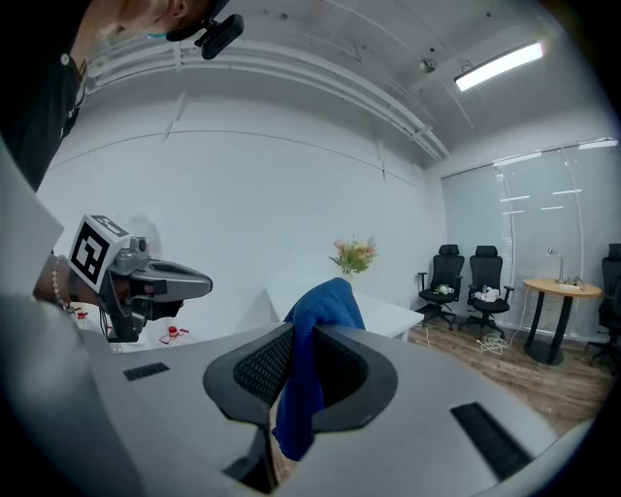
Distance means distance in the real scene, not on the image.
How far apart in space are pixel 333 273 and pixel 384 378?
4.673ft

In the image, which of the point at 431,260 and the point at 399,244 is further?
the point at 431,260

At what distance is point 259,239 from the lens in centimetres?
116.3

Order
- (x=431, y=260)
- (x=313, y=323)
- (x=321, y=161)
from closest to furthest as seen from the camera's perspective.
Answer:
(x=313, y=323) → (x=321, y=161) → (x=431, y=260)

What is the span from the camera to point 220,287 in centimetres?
104.0

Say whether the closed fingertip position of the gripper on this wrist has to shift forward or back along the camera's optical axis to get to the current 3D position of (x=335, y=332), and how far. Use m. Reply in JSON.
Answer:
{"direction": "back", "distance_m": 0.023}

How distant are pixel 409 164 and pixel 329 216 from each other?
6.546 ft

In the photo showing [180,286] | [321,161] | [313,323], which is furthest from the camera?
[321,161]

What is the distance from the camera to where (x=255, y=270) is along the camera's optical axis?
1150 mm

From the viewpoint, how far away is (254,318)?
3.740ft

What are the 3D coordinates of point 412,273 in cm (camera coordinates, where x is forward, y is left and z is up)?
(197.9, -158.8, -37.5)

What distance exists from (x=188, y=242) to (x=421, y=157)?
3.830 metres

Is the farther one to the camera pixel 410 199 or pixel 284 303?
pixel 410 199

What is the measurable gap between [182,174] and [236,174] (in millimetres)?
458

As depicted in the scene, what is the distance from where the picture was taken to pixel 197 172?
3.117 feet

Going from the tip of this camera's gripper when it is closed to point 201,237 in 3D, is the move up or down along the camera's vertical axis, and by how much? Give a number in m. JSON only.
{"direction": "up", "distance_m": 0.143}

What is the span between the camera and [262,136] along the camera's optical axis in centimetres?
114.9

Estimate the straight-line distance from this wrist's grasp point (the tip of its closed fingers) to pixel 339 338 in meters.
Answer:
0.038

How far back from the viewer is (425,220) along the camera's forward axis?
214.1cm

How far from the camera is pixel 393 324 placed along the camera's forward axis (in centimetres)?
53.7

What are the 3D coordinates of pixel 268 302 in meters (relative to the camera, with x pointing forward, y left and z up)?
(1.189, 0.354, -0.457)

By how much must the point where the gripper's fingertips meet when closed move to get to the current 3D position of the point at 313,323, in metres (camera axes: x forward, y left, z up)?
(-0.012, -0.010, 0.002)

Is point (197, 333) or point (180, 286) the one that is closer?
point (180, 286)

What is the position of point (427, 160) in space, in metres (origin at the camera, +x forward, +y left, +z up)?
(2.129, -2.270, 1.706)

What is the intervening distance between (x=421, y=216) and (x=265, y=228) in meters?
2.447

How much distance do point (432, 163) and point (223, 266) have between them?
141.65 inches

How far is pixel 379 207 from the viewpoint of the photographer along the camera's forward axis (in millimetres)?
1700
